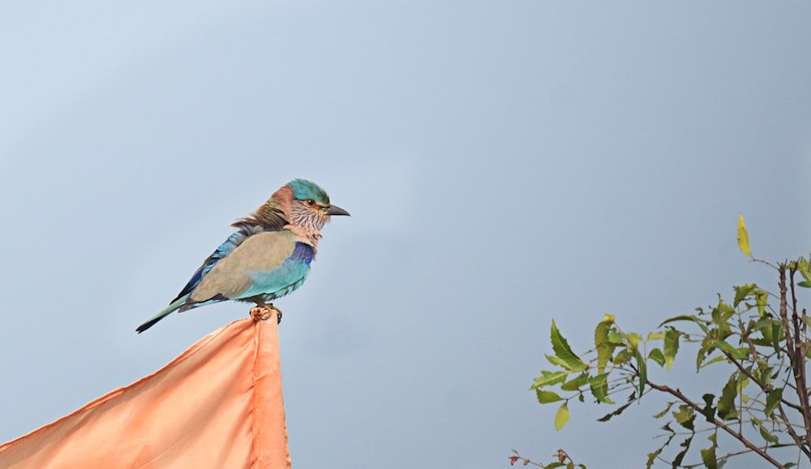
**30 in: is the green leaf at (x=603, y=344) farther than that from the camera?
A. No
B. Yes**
B

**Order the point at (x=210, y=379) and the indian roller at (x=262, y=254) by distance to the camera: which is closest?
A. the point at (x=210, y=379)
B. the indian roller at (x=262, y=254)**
A

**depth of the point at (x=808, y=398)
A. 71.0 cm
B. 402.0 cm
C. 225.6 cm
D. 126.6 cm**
D

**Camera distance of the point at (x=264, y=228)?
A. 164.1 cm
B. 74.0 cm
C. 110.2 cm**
A

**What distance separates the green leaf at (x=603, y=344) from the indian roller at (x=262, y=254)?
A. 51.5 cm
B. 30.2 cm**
A

